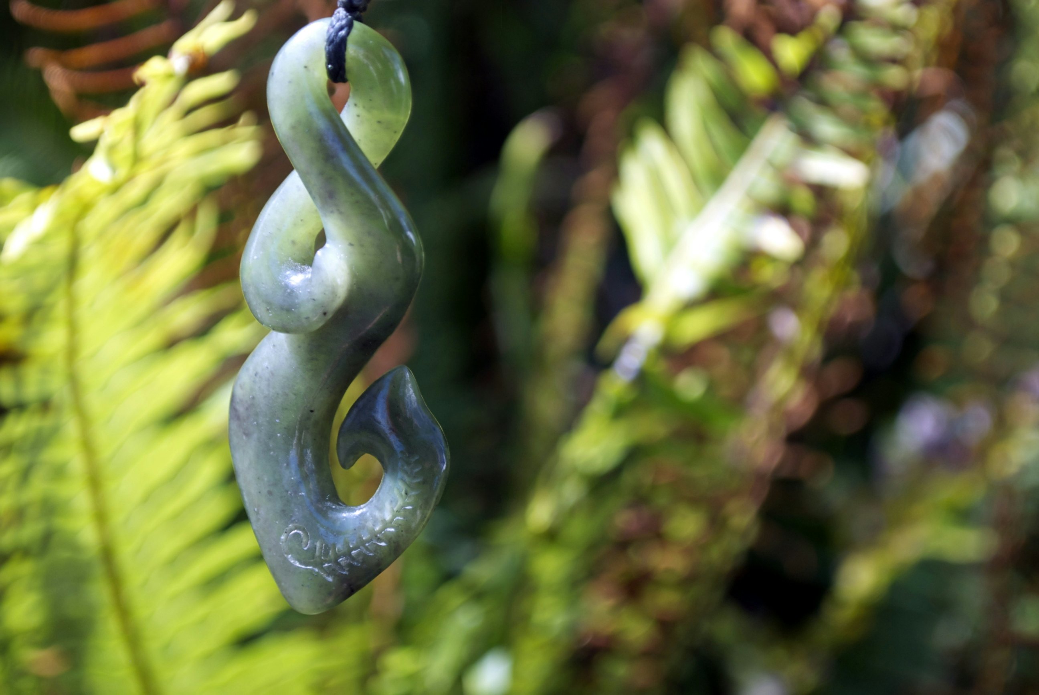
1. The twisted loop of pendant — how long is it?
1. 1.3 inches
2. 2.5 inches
2
